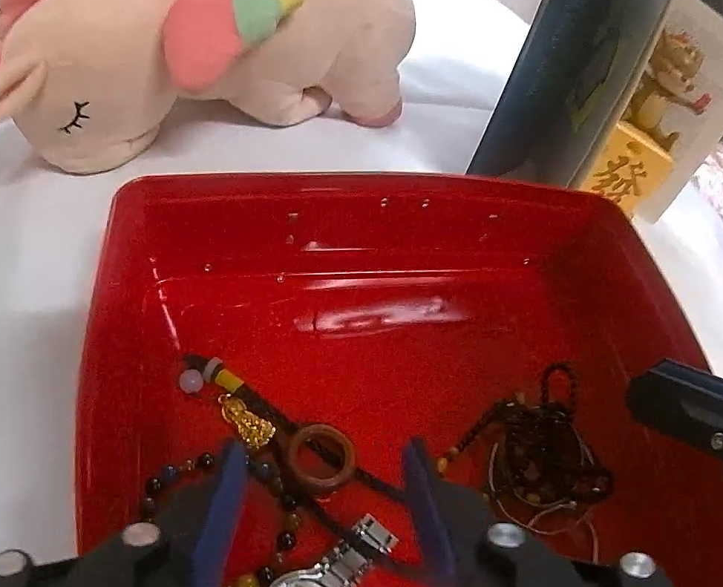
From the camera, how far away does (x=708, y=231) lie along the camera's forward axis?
39.7cm

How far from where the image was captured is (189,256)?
0.665 ft

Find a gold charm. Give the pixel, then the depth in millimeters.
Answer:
(248, 424), 174 millimeters

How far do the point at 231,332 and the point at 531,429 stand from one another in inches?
5.81

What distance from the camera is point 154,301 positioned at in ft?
0.66

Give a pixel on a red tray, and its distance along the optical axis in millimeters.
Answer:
(470, 209), 219 millimeters

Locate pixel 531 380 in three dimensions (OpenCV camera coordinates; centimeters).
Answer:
(9.0, 4.4, 22.5)

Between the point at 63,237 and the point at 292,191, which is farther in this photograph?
the point at 63,237

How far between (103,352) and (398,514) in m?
0.13

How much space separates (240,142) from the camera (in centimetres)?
29.1

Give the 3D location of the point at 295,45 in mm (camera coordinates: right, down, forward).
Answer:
(-36, -146, 238)

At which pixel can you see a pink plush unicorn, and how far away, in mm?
(188, 46), 187 mm

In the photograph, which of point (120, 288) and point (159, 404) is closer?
point (120, 288)

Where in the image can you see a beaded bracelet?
(171, 477)

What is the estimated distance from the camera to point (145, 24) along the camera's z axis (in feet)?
0.60

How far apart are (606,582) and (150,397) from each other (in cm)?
17.7

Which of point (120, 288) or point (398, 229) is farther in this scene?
point (398, 229)

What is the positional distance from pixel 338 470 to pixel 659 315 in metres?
0.17

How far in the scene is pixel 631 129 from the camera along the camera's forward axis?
27.2 centimetres

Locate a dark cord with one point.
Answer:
(325, 454)

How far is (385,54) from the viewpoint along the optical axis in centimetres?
27.9

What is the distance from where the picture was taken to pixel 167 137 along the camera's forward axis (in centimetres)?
28.0
